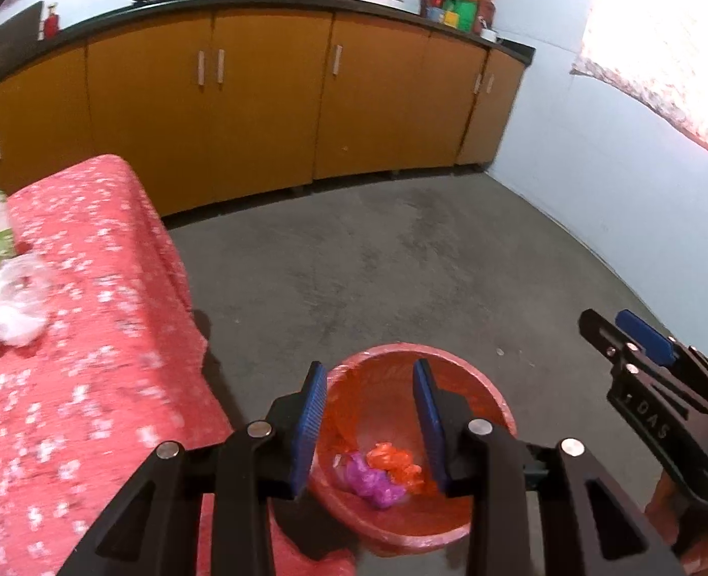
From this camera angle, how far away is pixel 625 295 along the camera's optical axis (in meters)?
1.10

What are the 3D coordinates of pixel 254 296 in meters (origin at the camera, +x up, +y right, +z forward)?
(-0.023, -0.273, 0.828)

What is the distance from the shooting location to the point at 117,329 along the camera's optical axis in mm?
139

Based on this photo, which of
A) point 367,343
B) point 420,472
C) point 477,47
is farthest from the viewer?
point 477,47

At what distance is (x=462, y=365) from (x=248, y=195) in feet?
3.13

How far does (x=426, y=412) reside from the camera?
0.09 metres

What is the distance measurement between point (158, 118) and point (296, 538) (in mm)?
1085

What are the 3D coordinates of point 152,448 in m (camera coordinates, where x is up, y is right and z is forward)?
(-0.071, -0.092, 0.105)

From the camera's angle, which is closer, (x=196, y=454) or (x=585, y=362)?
(x=196, y=454)

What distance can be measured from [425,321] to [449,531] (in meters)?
0.62

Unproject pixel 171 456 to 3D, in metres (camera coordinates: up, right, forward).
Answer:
(-0.044, -0.049, 0.064)

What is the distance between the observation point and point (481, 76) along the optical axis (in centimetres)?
115.1

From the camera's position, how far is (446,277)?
985mm

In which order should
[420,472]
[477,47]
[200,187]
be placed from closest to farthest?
[420,472], [200,187], [477,47]

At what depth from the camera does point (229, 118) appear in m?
0.82

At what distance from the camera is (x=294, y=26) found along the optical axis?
689mm

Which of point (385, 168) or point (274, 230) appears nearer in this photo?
point (274, 230)

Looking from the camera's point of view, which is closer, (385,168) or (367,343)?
(367,343)

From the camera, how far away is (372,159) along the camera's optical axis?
124.3cm

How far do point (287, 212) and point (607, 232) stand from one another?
1529mm

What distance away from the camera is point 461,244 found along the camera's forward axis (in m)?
1.13

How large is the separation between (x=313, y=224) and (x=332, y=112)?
41.7cm

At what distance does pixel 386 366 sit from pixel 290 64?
3.006ft
